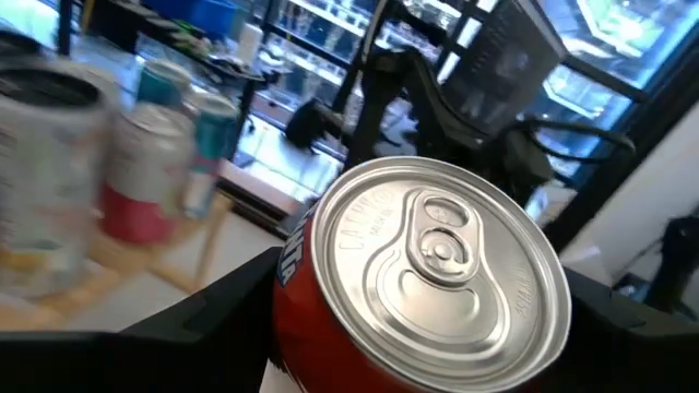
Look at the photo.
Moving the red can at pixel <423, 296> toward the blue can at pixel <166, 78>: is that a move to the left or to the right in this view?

Left.

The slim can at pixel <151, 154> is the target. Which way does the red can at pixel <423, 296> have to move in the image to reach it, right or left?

Left.

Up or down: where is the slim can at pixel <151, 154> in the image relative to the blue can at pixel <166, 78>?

Down.

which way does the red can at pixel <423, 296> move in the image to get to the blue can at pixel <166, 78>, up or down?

Up.

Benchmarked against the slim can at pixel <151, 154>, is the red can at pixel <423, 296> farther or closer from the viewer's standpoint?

Closer.

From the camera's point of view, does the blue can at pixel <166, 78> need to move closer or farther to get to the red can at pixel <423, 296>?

Closer.

